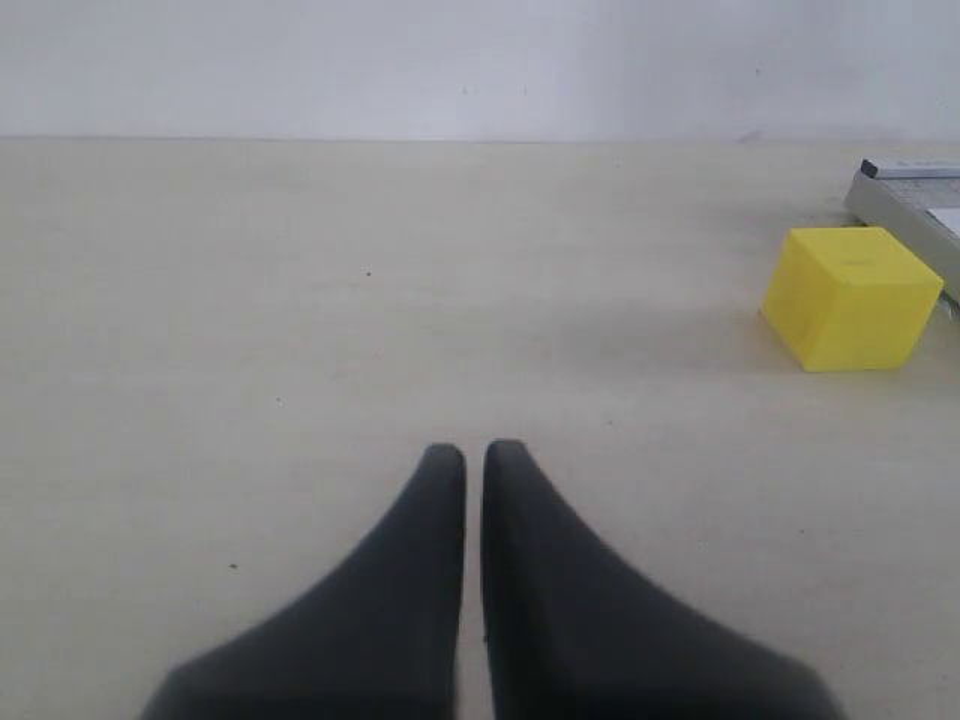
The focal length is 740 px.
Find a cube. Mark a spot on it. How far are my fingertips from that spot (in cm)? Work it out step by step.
Where the fingertips would meet: at (487, 523), depth ≈ 12.0 cm
Cube: at (851, 299), depth ≈ 39.3 cm
Ahead = object depth − fingertip depth = 39.3 − 12.0 = 27.3 cm
Right of the fingertips ≈ 19.6 cm
Down from the fingertips ≈ -4.6 cm
Distance = √(ahead² + right² + down²) = √(27.3² + 19.6² + (-4.6)²) = 33.9 cm
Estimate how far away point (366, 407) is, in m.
0.374
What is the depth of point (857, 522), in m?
0.333
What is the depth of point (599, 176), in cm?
62.3
